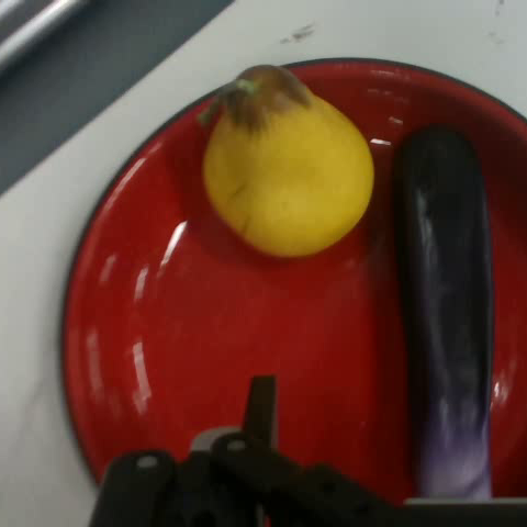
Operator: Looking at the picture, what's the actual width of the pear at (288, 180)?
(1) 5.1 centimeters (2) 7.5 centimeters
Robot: (2) 7.5 centimeters
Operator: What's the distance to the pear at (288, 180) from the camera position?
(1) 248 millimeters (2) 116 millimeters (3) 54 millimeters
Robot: (1) 248 millimeters
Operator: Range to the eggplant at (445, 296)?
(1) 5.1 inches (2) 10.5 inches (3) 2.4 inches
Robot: (2) 10.5 inches
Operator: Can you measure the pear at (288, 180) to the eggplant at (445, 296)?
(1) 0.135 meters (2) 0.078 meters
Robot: (2) 0.078 meters
